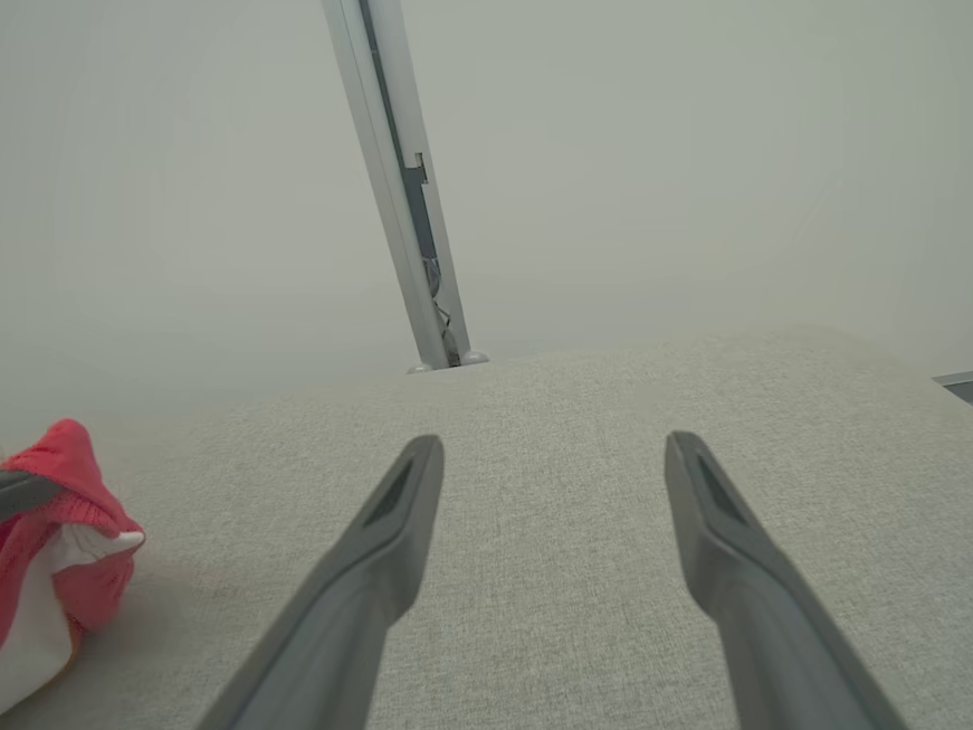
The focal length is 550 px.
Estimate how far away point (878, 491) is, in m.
0.276
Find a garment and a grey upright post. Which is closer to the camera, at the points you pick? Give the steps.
Garment: at (72, 460), depth ≈ 18.8 cm
Grey upright post: at (392, 179), depth ≈ 65.6 cm
Depths: 18.8 < 65.6
Answer: garment
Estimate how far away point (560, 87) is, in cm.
62.8
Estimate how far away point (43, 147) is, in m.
0.580
